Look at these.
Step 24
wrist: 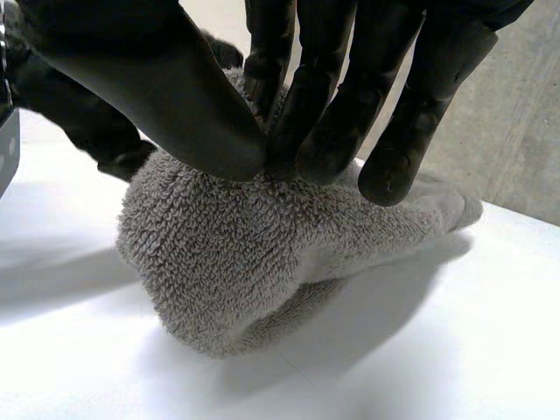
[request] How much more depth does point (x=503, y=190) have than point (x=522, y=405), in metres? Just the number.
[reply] 0.306
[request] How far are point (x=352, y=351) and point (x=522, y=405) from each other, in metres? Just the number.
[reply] 0.142
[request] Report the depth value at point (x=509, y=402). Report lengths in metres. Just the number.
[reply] 0.284
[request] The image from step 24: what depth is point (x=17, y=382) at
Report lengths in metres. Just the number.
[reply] 0.266
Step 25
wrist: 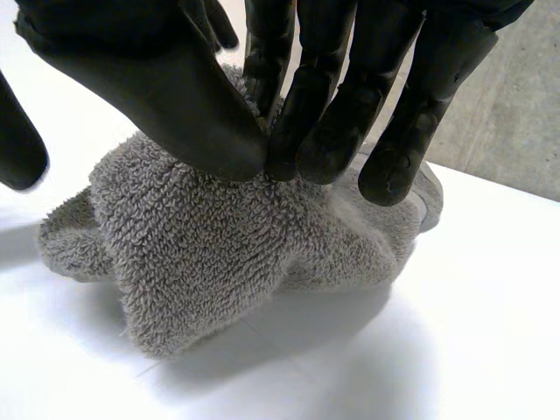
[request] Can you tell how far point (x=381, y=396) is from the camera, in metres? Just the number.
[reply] 0.250
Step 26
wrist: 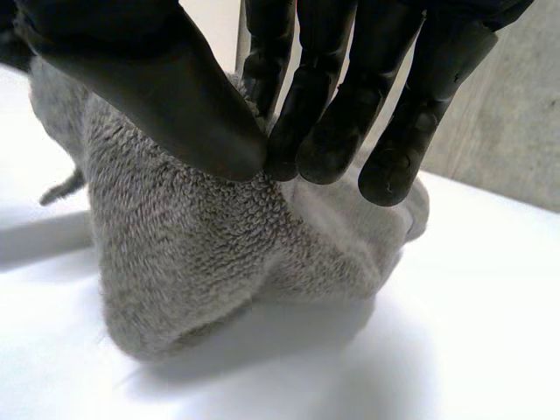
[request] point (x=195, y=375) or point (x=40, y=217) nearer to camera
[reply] point (x=195, y=375)
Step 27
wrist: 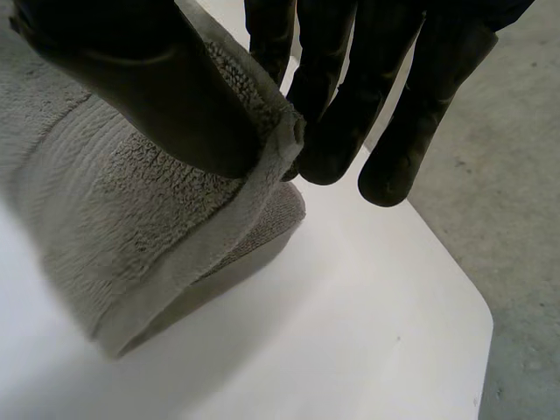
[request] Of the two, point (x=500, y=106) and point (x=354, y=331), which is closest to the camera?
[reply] point (x=354, y=331)
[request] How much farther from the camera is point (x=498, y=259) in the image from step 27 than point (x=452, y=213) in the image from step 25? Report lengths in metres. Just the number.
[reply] 0.089
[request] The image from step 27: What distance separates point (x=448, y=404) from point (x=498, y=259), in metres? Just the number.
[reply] 0.270
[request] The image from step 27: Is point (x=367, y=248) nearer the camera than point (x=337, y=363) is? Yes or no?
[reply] no
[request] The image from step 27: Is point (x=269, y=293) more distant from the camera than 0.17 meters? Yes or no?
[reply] yes
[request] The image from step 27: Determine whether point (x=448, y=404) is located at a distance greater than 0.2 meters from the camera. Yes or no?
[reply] yes
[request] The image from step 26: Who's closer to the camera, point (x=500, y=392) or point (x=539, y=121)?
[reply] point (x=500, y=392)
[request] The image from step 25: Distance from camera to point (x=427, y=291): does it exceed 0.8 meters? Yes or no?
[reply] no
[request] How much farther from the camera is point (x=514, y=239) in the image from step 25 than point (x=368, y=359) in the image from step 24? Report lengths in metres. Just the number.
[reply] 0.126
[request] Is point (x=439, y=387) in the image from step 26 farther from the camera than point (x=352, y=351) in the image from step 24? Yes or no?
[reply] no
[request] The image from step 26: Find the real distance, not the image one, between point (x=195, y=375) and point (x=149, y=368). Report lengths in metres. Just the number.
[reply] 0.036
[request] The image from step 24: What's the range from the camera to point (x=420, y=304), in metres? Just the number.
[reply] 0.373
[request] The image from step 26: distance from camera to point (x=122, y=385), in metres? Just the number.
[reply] 0.246
